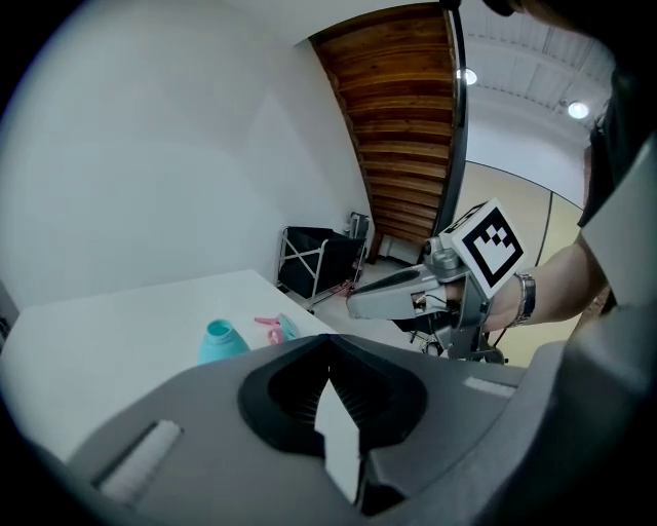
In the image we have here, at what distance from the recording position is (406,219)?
250.2 cm

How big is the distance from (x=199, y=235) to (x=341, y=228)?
1.737 m

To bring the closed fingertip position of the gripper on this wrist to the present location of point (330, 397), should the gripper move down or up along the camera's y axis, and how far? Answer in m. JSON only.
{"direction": "down", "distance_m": 0.163}

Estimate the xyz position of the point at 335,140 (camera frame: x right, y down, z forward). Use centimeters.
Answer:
(8.6, -132.1, 148.1)

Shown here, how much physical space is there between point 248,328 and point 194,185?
38.90 inches

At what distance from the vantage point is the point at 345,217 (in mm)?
2186

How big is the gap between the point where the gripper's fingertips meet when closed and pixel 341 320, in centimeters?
152.5

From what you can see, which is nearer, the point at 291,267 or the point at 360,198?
the point at 291,267

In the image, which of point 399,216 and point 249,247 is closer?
point 249,247

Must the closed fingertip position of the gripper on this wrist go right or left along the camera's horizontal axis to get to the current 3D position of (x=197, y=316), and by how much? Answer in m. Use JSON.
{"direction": "left", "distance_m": 0.296}

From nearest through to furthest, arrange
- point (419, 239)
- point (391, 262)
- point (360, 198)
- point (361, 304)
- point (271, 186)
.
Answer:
1. point (361, 304)
2. point (271, 186)
3. point (360, 198)
4. point (419, 239)
5. point (391, 262)

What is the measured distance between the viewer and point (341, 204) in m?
2.007

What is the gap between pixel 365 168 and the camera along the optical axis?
202.7 cm

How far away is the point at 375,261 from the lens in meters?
3.597

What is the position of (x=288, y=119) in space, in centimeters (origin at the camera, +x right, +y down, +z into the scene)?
(-31.8, -114.9, 100.6)

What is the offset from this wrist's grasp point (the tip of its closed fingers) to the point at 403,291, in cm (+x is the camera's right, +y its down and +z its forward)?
(6.5, -2.2, 2.8)

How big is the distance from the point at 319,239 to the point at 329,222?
308 mm

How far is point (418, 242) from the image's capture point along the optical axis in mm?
2745

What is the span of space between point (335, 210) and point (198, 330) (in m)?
1.900

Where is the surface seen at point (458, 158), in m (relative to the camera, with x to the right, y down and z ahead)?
(1.334, -1.020, 1.132)

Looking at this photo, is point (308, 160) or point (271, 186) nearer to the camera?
point (271, 186)

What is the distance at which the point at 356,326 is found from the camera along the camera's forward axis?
1.466m

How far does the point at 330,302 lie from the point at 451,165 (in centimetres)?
202.5

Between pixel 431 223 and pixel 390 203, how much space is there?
2.508 feet

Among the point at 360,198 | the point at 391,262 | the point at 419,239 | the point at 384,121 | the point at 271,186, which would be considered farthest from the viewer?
the point at 391,262

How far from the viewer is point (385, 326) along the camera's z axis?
5.004 ft

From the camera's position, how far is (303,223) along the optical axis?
1605 millimetres
